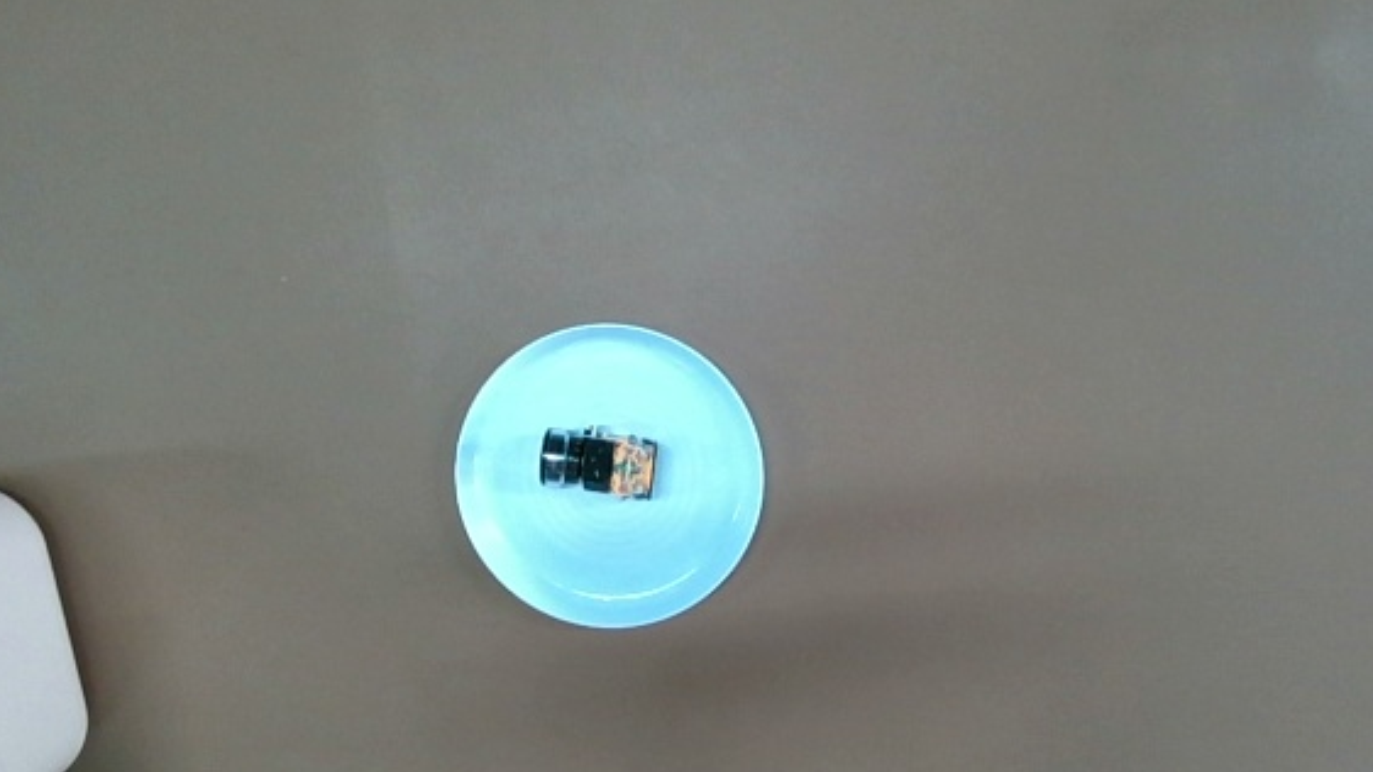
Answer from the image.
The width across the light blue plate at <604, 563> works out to 186 mm.
